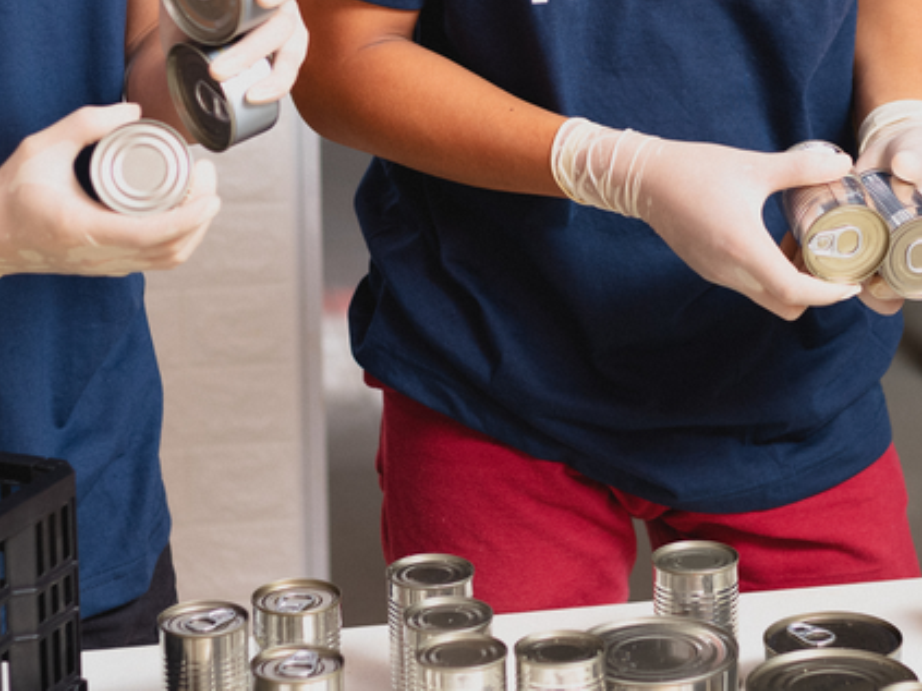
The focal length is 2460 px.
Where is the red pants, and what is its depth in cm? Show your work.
Position in the image: (596, 519)
Opposite edges: (386, 498), (914, 554)
Apparent span = √((914 − 386)² + (554 − 498)²) = 531 px
Actual span ≈ 36.7 cm
Distance from the camera = focal length × actual span / apparent span = 2460 × 36.7 / 531 = 170.0 cm
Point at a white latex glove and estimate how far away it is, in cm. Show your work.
Position in the image: (702, 203)
Opposite edges: (556, 136), (857, 286)
Apparent span = √((857 − 556)² + (286 − 136)²) = 336 px
Actual span ≈ 21.0 cm
Distance from the camera = focal length × actual span / apparent span = 2460 × 21.0 / 336 = 153.8 cm
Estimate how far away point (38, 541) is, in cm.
131.1
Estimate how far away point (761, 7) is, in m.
1.649
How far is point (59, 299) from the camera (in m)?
1.653
